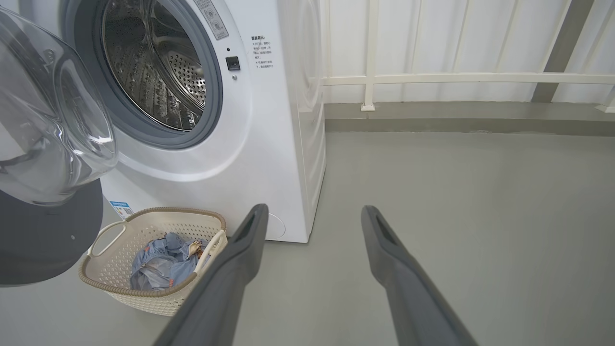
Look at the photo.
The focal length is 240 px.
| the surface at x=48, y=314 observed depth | 527 mm. |
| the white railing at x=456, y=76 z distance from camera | 1031 mm. |
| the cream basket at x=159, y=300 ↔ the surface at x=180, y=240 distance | 215 mm. |
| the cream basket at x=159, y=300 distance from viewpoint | 416 mm. |
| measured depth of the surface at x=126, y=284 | 544 mm. |
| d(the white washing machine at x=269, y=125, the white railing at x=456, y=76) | 1005 mm. |
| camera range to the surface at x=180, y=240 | 615 mm. |
